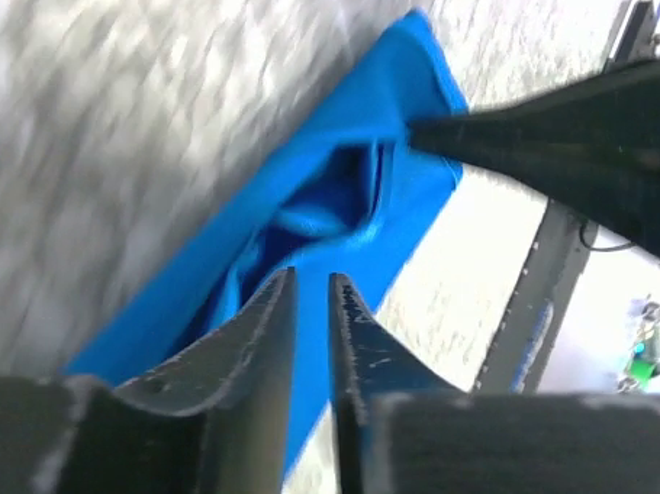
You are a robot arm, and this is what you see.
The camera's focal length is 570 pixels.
From the viewpoint of this photo, the napkin located at [364, 141] is 17.1 cm away.
Point [419, 42] is at a depth of 18.9 cm.
In the real scene, the napkin located at [364, 141] and point [419, 42] are separated by 4.6 cm, point to point.
Point [144, 196] sits 14.7 cm from the camera.
Relative to the camera, point [646, 251] sits at a depth of 12.1 cm.
